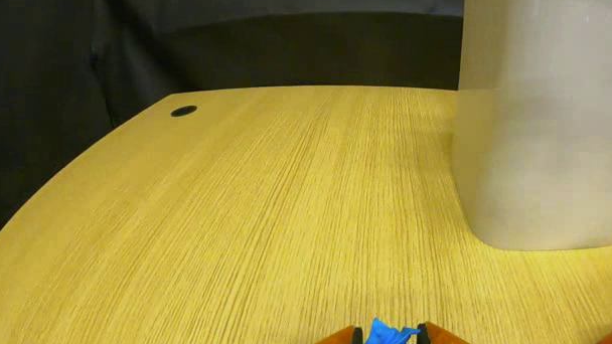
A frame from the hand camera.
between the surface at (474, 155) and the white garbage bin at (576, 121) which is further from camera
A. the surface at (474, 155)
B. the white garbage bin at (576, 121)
A.

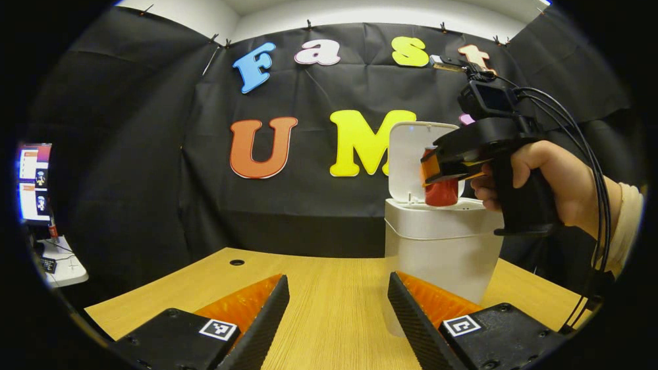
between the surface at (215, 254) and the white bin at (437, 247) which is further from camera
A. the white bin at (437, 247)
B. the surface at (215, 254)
B.

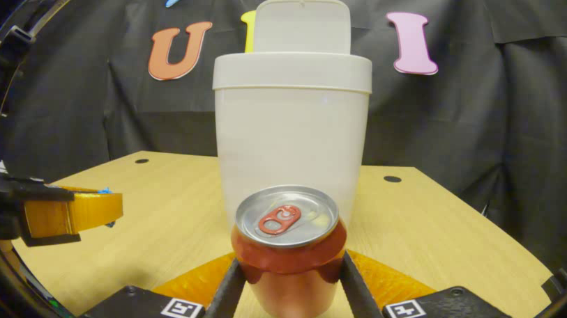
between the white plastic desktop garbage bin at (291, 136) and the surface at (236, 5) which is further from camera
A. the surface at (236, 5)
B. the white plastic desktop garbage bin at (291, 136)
A.

